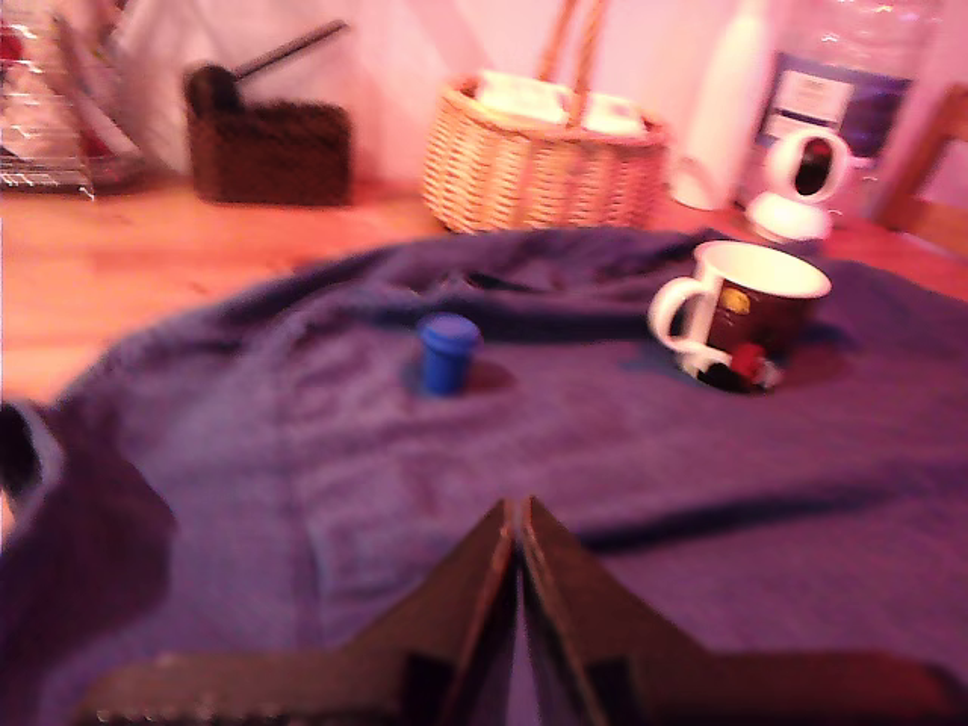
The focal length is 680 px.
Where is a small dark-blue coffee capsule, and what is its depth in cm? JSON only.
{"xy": [448, 353], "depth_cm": 39.1}
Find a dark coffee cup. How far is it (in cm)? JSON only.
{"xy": [750, 315], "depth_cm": 43.5}
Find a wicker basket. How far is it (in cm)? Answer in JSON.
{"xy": [543, 150], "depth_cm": 55.3}
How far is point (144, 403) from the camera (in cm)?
35.7
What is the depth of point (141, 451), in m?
0.327
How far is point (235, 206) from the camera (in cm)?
62.0
